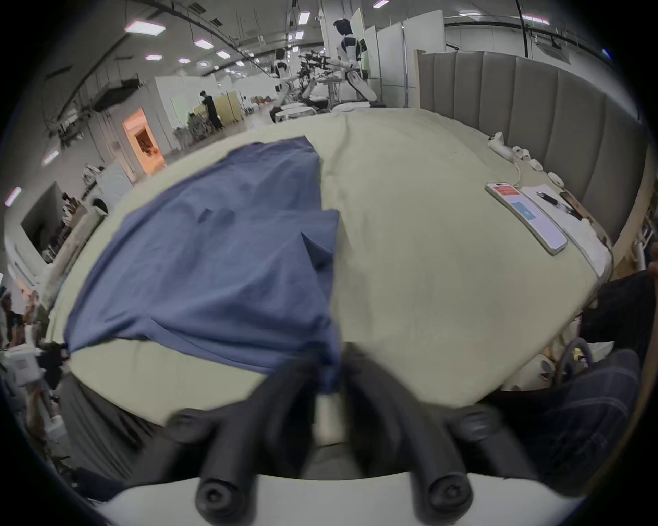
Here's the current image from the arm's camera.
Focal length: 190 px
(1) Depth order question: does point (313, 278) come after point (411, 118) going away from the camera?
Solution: No.
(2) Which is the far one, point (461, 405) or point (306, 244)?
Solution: Point (306, 244).
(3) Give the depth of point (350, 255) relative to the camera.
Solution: 17.4 centimeters.
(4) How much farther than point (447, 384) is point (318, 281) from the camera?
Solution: 5.9 centimeters.
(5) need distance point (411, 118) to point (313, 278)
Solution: 77.9 centimeters.
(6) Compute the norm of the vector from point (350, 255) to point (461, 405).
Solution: 14.8 centimeters.
